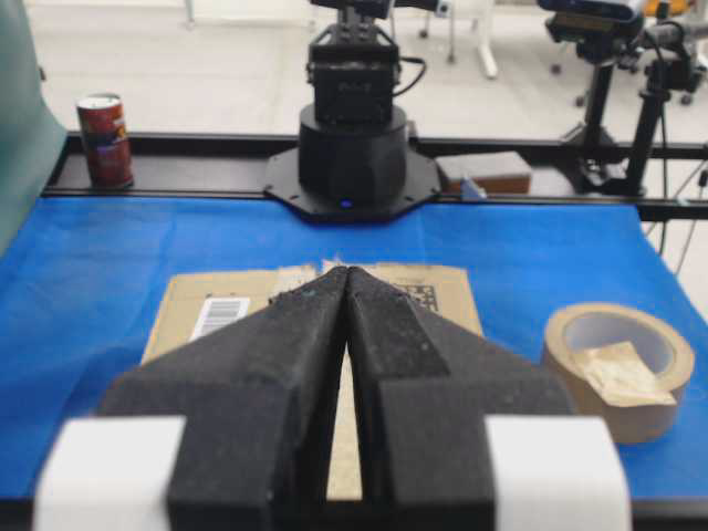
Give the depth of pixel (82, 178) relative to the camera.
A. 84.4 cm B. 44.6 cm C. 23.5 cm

A.

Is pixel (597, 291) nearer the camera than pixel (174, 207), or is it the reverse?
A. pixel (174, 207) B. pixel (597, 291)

B.

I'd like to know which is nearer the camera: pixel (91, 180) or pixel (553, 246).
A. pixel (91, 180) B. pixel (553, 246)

B.

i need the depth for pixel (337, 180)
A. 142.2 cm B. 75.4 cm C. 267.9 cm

B.

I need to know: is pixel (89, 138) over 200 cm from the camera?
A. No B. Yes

A.

